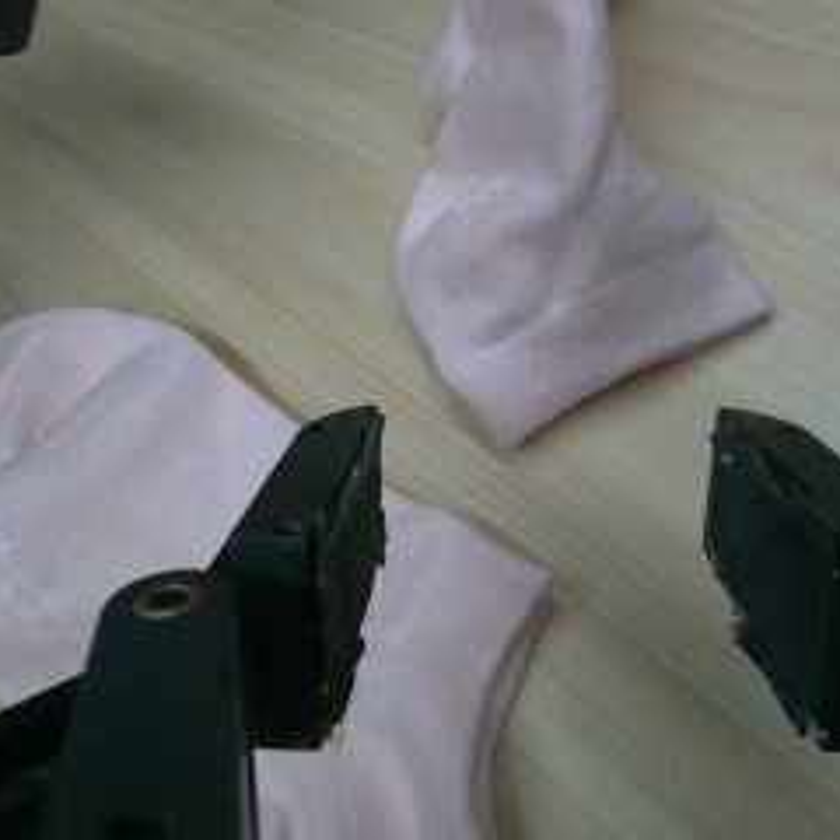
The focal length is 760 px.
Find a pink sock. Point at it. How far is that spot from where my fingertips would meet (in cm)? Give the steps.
Where the fingertips would meet: at (541, 478), depth ≈ 11.2 cm
Pink sock: at (572, 278), depth ≈ 15.9 cm
Ahead = object depth − fingertip depth = 15.9 − 11.2 = 4.7 cm
Right of the fingertips ≈ 1.0 cm
Down from the fingertips ≈ -3.8 cm
Total distance = √(ahead² + right² + down²) = √(4.7² + 1.0² + (-3.8)²) = 6.1 cm
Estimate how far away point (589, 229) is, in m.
0.161
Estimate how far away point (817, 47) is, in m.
0.177
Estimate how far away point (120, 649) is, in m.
0.062
